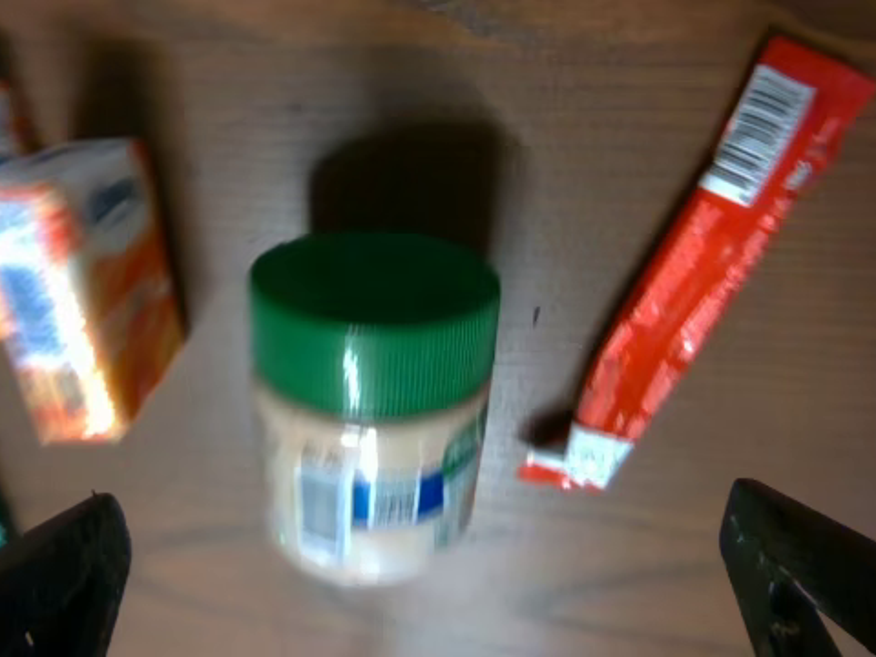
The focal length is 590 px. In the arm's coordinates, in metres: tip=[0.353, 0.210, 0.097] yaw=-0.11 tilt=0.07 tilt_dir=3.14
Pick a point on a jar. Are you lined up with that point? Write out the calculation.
Jar: pixel (375, 302)
Spot straight below the gripper: (427, 392)
Offset right in the image ≈ -0.014 m
Offset up in the image ≈ 0.018 m
Image right, in the arm's axes = (cos(yaw), sin(yaw)) = (cos(-0.11), sin(-0.11)) = (0.994, -0.110)
Image up, in the arm's axes = (-sin(yaw), cos(yaw)) = (0.110, 0.994)
Move = offset right × image right + offset up × image up = -0.014 × (0.994, -0.110) + 0.018 × (0.110, 0.994) = (-0.012, 0.019) m
Target = tip + move = (0.353, 0.210) + (-0.012, 0.019) = (0.341, 0.229) m
Distance to move = √((-0.012)² + 0.019²) = 0.022 m
Lined up (within 0.02 m)? 0.022 ≥ 0.02, so no
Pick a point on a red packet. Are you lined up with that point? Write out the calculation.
Red packet: pixel (805, 97)
Spot straight below the gripper: (427, 392)
Offset right in the image ≈ 0.094 m
Offset up in the image ≈ 0.062 m
Image right, in the arm's axes = (cos(yaw), sin(yaw)) = (cos(-0.11), sin(-0.11)) = (0.994, -0.110)
Image up, in the arm's axes = (-sin(yaw), cos(yaw)) = (0.110, 0.994)
Move = offset right × image right + offset up × image up = 0.094 × (0.994, -0.110) + 0.062 × (0.110, 0.994) = (0.100, 0.051) m
Target = tip + move = (0.353, 0.210) + (0.100, 0.051) = (0.453, 0.261) m
Distance to move = √(0.100² + 0.051²) = 0.112 m
Lined up (within 0.02 m)? 0.112 ≥ 0.02, so no
